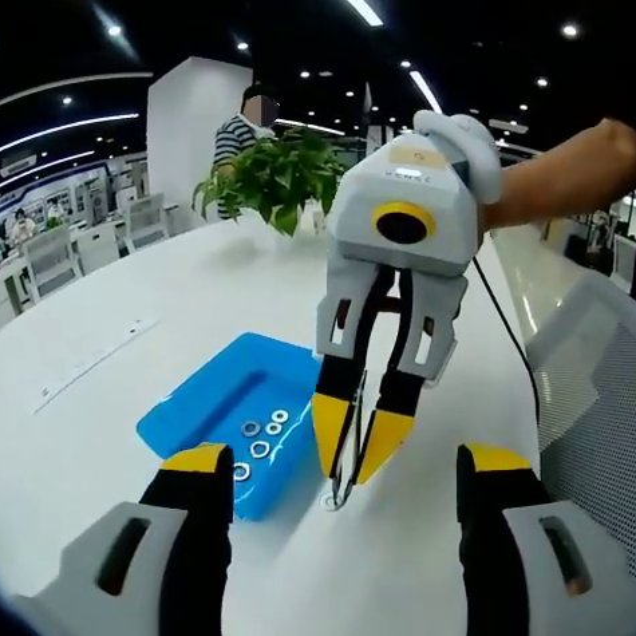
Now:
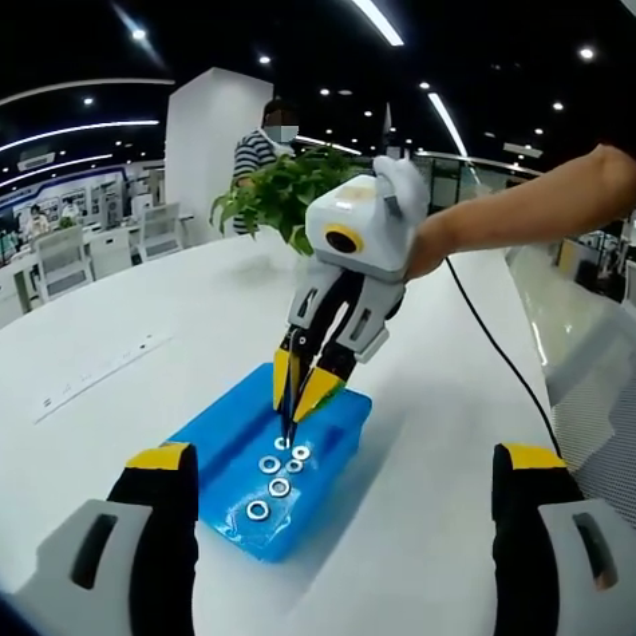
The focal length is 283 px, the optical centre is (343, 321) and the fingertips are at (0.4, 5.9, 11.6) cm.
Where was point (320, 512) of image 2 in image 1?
[298, 472]
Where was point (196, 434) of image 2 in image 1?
[181, 401]
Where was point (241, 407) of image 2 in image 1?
[224, 376]
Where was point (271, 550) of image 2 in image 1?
[247, 508]
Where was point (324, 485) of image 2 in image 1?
[302, 447]
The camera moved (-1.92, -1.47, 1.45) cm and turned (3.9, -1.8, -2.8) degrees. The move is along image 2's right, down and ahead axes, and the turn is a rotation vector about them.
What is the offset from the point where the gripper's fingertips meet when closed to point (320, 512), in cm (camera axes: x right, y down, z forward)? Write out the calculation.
Same point in image 1: (298, 472)
Lens distortion: too large to triangulate
Estimated depth ≈ 19.1 cm
Right of the camera ≈ -1.8 cm
Down from the camera ≈ 15.5 cm
From the fingertips = (right, down, depth) − fingertips = (-1.8, 15.5, 19.1) − (0.4, 5.9, 11.6) = (-2.2, 9.6, 7.5) cm
Between the fingers? no
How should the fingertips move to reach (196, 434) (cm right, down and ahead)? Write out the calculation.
Same point in image 1: (181, 401)
Lens distortion: too large to triangulate
Estimated depth ≈ 20.4 cm
Right of the camera ≈ -12.5 cm
Down from the camera ≈ 9.7 cm
From the fingertips = (right, down, depth) − fingertips = (-12.5, 9.7, 20.4) − (0.4, 5.9, 11.6) = (-12.9, 3.8, 8.8) cm
Between the fingers? no
